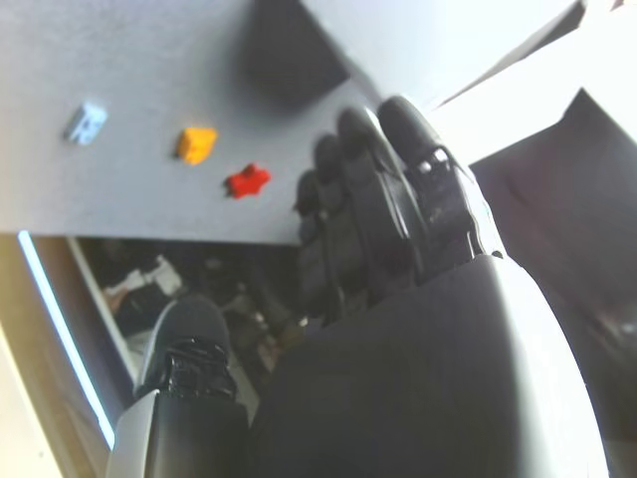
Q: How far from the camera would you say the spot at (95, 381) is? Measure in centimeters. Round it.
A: approximately 51 cm
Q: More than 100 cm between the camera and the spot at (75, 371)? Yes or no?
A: no
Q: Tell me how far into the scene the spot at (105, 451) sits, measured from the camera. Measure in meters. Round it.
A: approximately 0.47 m
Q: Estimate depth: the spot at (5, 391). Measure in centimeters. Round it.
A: approximately 42 cm
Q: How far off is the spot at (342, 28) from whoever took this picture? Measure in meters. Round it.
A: approximately 0.21 m
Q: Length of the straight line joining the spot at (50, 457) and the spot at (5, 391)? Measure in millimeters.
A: approximately 105 mm
